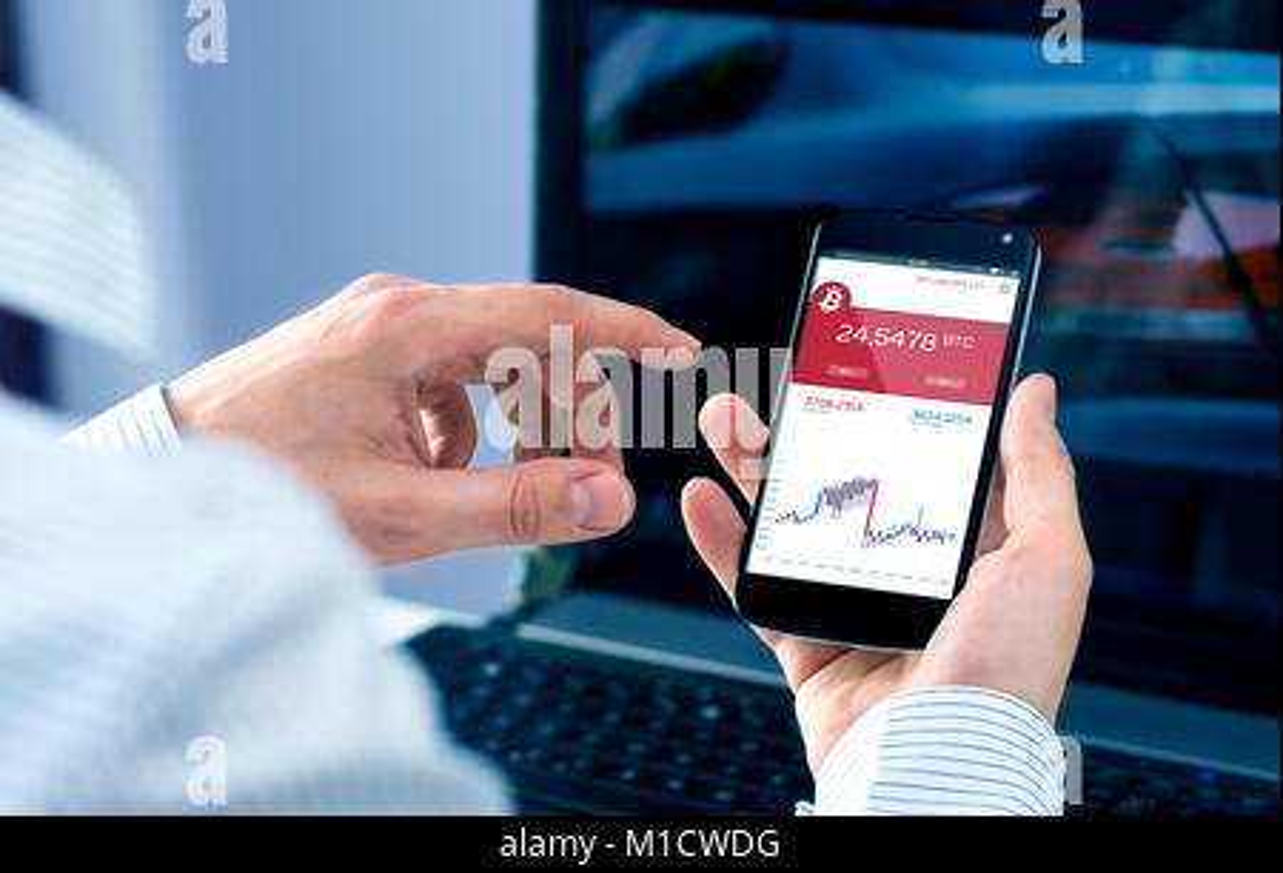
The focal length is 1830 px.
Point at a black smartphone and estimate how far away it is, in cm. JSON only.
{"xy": [885, 429], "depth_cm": 59.2}
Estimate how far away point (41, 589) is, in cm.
32.6
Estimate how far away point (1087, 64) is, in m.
0.683
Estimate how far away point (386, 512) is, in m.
0.550
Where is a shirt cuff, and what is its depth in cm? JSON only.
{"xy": [945, 760], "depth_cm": 47.4}
